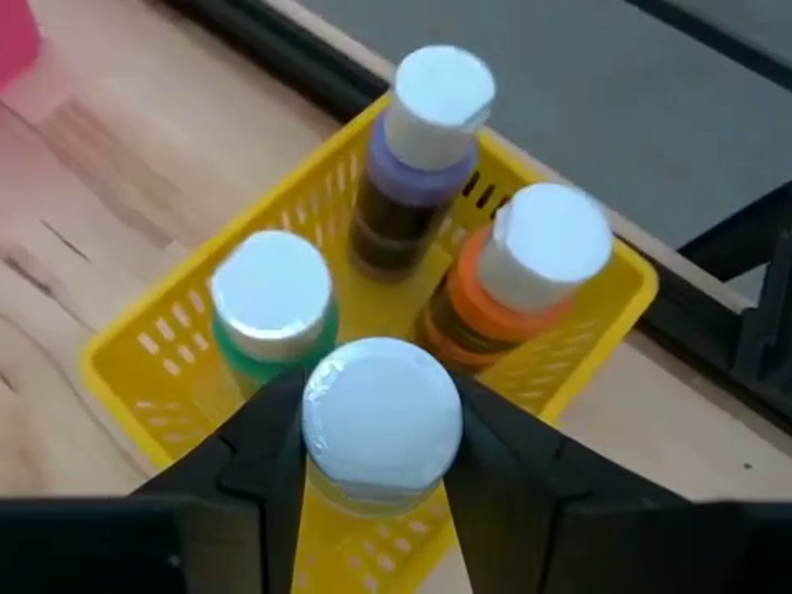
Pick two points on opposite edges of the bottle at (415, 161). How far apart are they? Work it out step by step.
Physical size ~ 3.1 cm
Edge pixels: (368, 146), (466, 178)
Size in pixels = sqrt((466 - 368)**2 + (178 - 146)**2) = 103 px
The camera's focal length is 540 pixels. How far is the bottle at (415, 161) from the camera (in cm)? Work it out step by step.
Depth = focal length * physical size / size in pixels = 540 * 3.1 / 103 = 16.3 cm
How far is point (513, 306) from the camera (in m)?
0.142
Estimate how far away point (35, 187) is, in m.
0.243
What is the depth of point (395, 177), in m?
0.163
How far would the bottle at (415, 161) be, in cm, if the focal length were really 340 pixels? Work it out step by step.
Depth = focal length * physical size / size in pixels = 340 * 3.1 / 103 = 10.2 cm
